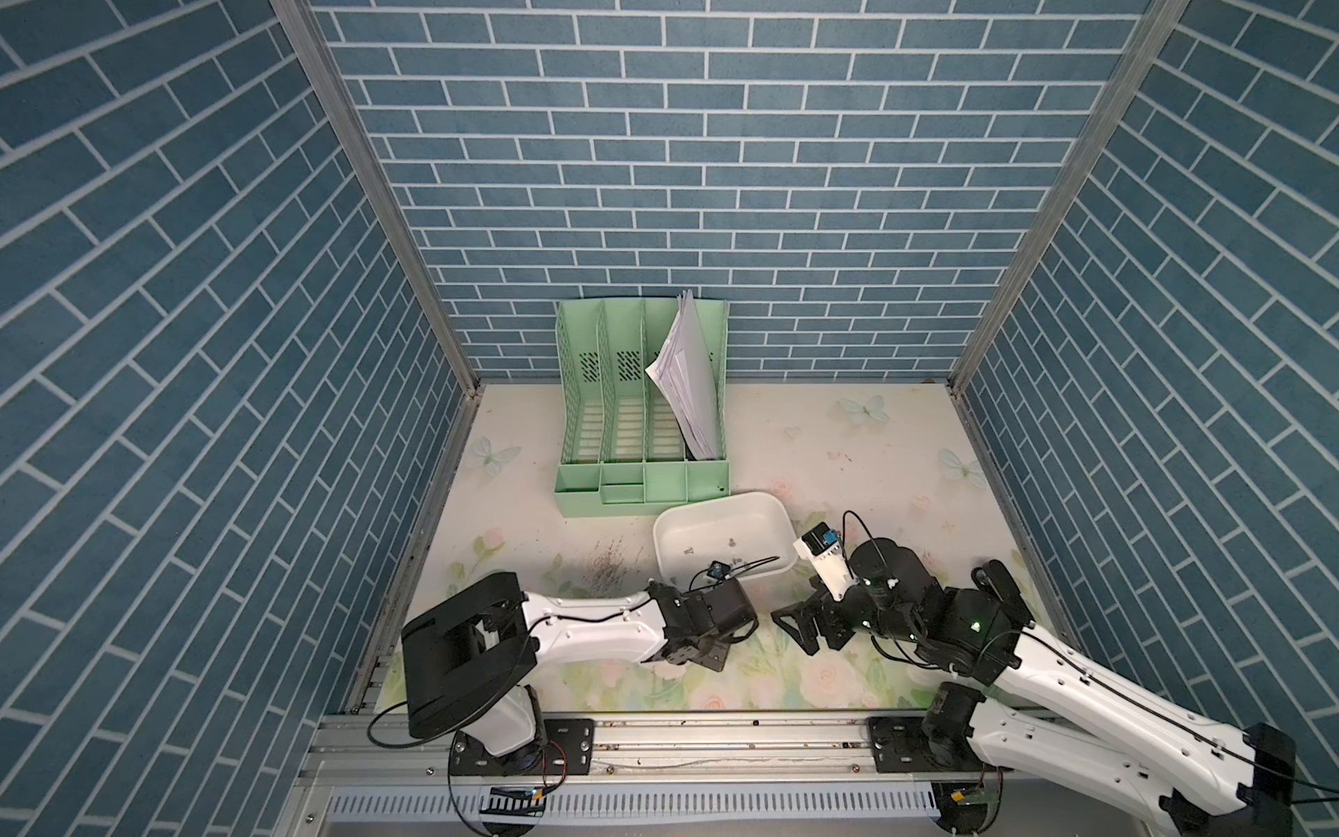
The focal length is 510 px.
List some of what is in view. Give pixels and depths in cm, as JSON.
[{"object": "green plastic file organizer", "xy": [621, 448], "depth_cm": 110.4}]
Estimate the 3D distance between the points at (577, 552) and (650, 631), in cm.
42.8
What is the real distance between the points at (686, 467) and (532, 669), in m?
0.558
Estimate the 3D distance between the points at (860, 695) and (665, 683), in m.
0.306
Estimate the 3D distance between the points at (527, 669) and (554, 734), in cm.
41.8
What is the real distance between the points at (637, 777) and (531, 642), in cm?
42.6
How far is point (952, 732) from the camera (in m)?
0.641
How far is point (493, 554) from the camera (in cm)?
94.9
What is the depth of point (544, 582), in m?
0.911
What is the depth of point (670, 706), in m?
0.789
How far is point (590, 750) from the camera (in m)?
0.743
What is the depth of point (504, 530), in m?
0.984
